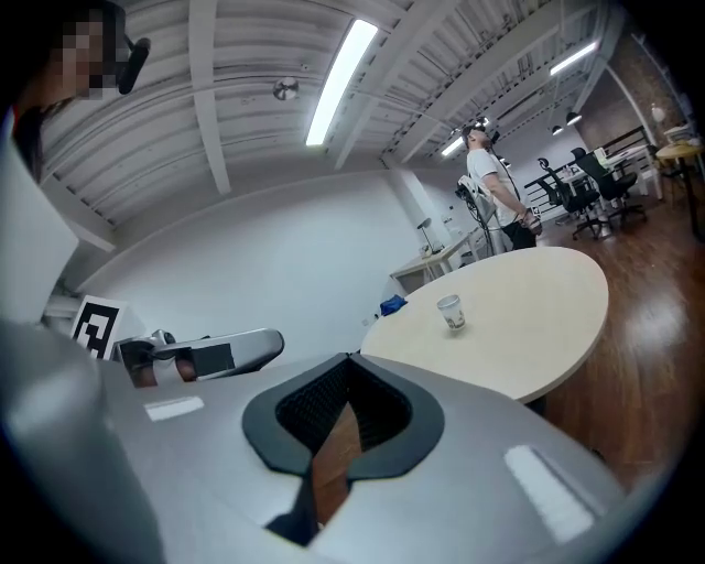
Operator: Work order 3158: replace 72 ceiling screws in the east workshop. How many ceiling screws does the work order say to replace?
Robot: The work order says to replace 72 ceiling screws.
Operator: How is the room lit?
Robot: By bright ceiling lights
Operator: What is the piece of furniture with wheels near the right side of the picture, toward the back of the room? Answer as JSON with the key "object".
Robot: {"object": "office chair"}
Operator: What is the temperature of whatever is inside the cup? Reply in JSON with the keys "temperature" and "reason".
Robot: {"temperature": null, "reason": "A photo can't show how hot or cold something is."}
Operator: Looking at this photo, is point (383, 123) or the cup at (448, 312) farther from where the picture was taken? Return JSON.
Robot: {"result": "point (383, 123)"}
